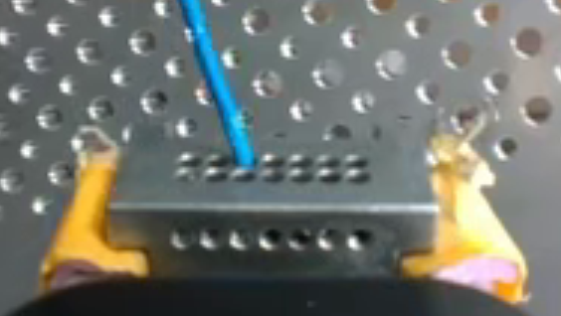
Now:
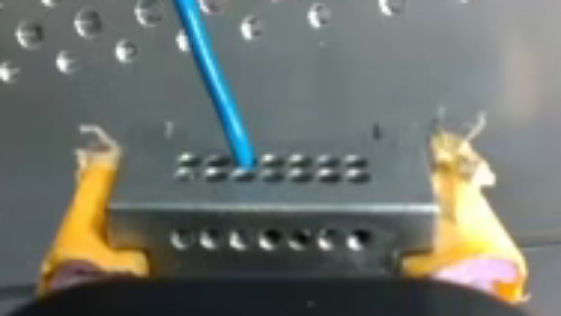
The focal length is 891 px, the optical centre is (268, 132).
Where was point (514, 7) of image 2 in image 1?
[545, 165]
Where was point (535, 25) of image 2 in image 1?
out of view
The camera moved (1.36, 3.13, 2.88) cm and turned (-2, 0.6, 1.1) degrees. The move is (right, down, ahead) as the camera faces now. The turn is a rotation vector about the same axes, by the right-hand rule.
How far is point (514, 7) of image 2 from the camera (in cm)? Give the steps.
Same point in image 1: (545, 165)
Lens distortion: small
Without the rotation = (545, 165) rotated by (2, -0.6, -1.1) degrees = (535, 129)
Disparity in y = 129 - 7 = 122 px
Pixels from centre = 129 - 132 = -3 px
Depth = (focal length · move down - pixels from centre · move ahead) / disparity = (891 · 3.13 - (-3) · 2.88) / 122 = (2788.83 - (-8.64)) / 122 = 2797.47 / 122 = 22.9 cm
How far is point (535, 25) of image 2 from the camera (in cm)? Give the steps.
Same point in image 1: out of view, so can't triangulate
Depth by eye ≈ 22.9 cm
